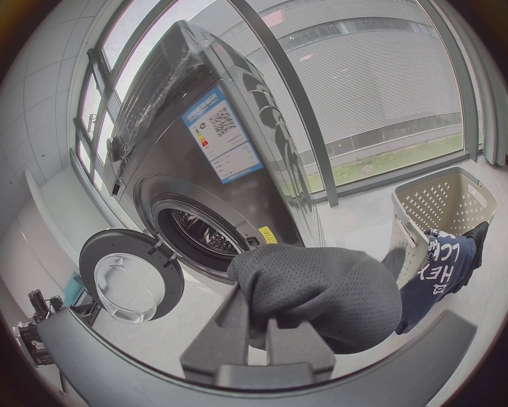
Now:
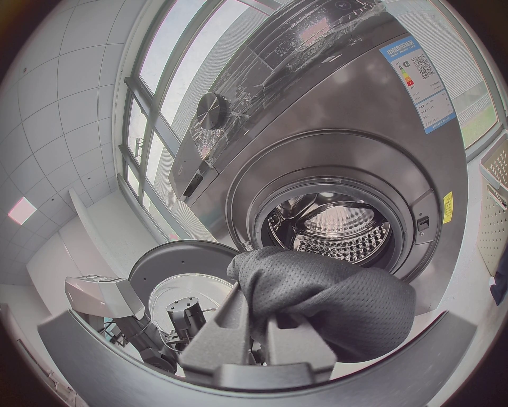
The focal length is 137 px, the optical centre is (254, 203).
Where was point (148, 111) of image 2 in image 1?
[103, 88]
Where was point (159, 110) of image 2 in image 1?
[114, 86]
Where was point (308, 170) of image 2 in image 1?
[167, 194]
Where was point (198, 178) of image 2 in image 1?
[117, 186]
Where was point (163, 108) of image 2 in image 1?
[117, 86]
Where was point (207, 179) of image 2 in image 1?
[121, 188]
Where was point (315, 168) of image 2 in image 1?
[170, 194]
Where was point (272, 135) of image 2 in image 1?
[142, 172]
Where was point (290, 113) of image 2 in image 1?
[145, 162]
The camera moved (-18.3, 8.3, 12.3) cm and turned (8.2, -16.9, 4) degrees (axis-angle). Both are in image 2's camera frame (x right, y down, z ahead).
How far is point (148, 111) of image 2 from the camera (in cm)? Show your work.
In image 1: (103, 88)
Lens distortion: too large to triangulate
Estimated depth ~ 119.0 cm
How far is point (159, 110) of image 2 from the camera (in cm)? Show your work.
In image 1: (114, 86)
Lens distortion: too large to triangulate
Estimated depth ~ 122.2 cm
